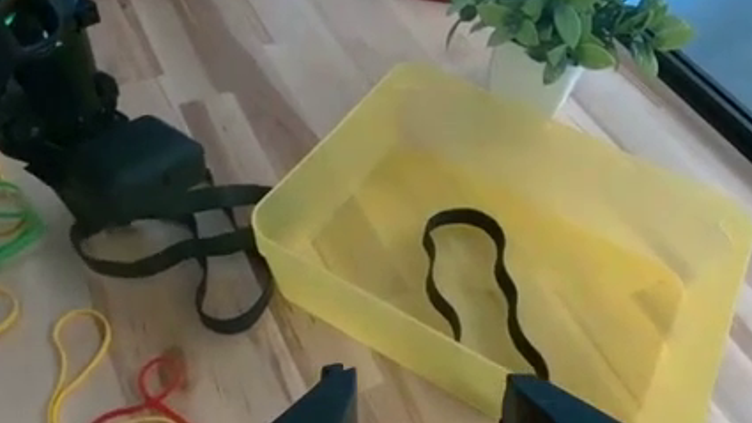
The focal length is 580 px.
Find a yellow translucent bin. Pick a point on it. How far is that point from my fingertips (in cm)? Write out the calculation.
Where the fingertips would meet: pixel (437, 388), depth ≈ 10.9 cm
Yellow translucent bin: pixel (629, 250), depth ≈ 41.6 cm
Forward = object depth − fingertip depth = 41.6 − 10.9 = 30.7 cm
Right of the fingertips ≈ 16.8 cm
Down from the fingertips ≈ -4.7 cm
Straight-line distance = √(forward² + right² + down²) = √(30.7² + 16.8² + (-4.7)²) = 35.3 cm
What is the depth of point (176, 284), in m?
0.369
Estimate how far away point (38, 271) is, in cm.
36.5
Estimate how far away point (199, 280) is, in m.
0.372
